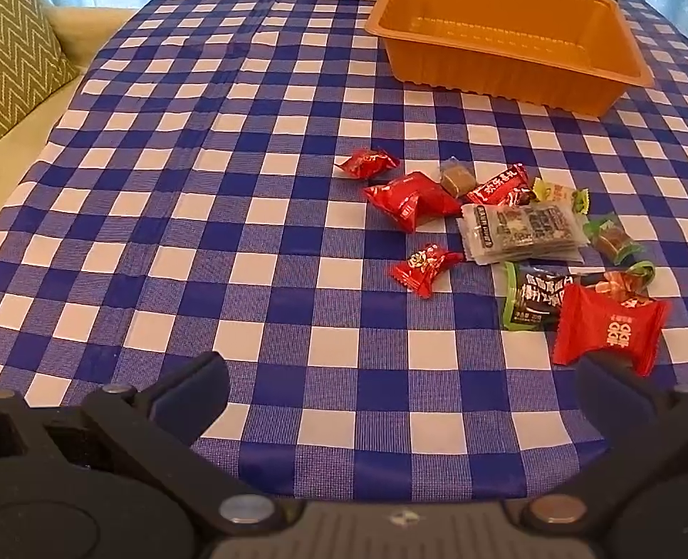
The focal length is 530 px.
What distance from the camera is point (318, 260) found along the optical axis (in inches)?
13.53

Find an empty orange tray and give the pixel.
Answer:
(511,38)

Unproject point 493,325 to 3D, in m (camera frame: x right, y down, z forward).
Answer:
(0.089, 0.028, 0.308)

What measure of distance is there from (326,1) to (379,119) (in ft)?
0.96

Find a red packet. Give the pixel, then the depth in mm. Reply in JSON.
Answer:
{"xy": [614, 330], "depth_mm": 271}

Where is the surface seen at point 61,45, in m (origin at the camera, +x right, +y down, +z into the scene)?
(-0.747, -0.573, 1.133)

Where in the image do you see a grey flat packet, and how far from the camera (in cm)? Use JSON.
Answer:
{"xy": [521, 233], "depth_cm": 33.0}

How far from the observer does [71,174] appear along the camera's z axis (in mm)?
400

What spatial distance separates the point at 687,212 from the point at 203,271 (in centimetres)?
37.9

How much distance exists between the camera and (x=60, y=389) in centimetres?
27.6

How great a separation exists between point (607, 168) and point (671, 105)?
0.18 metres

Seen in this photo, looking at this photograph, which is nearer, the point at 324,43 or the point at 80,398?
the point at 80,398

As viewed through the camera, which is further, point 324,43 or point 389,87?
point 324,43

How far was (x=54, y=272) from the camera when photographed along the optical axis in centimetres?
33.3

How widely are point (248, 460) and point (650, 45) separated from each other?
68.6 centimetres

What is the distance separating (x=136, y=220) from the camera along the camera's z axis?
1.200ft

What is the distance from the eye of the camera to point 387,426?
0.27 metres

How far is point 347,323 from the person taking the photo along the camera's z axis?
0.31 m

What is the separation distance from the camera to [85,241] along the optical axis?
13.87 inches

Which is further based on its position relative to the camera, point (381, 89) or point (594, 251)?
point (381, 89)
